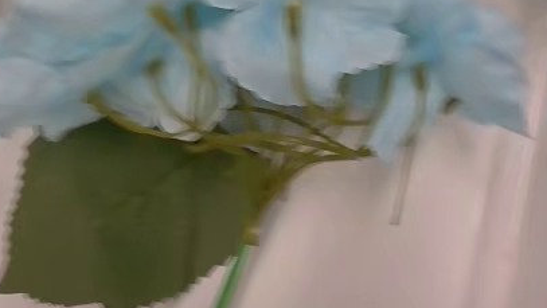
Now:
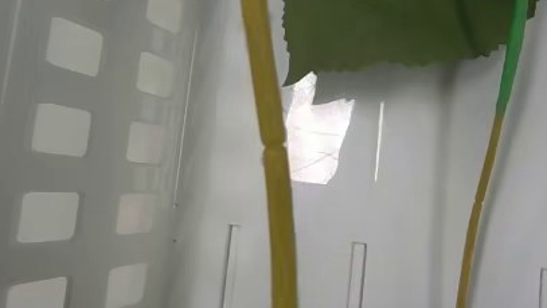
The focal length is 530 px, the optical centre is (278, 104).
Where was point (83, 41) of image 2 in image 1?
out of view
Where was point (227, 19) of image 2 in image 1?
out of view
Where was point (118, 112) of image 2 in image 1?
out of view
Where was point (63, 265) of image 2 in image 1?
out of view
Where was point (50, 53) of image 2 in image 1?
out of view
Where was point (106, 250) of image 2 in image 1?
out of view
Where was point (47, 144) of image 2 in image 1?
out of view
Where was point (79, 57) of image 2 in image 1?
out of view
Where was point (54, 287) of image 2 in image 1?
out of view
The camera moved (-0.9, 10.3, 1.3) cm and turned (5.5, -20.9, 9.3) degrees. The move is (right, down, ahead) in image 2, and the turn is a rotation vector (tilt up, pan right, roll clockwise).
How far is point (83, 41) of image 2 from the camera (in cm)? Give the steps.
Same point in image 1: out of view, so can't triangulate
Depth ≈ 16.0 cm
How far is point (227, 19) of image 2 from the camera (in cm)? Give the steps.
Same point in image 1: out of view, so can't triangulate
Depth ≈ 21.4 cm
